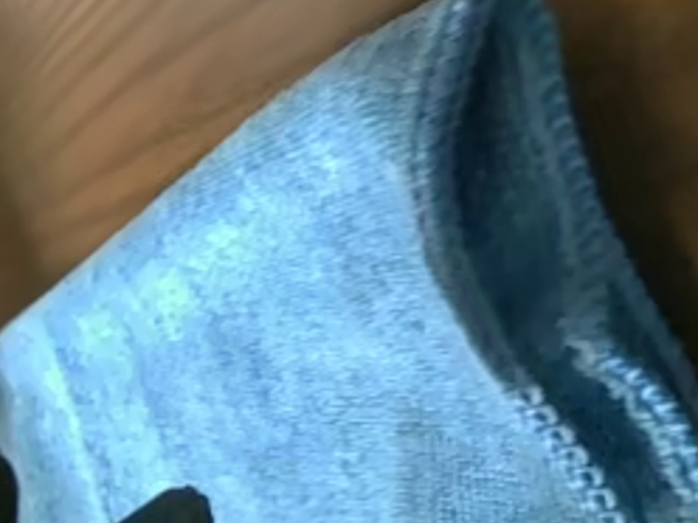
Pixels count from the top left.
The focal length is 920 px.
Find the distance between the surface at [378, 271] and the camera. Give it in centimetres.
I'd say 14.4 cm.
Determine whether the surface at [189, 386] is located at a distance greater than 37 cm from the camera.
nope
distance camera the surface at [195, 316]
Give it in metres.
I'd estimate 0.194 m.
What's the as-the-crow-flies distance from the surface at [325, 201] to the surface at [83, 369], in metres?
The distance is about 0.123 m.
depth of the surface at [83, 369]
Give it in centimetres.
Looks like 24.7 cm.
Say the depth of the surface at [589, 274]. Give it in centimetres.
It's about 11.7 cm away.
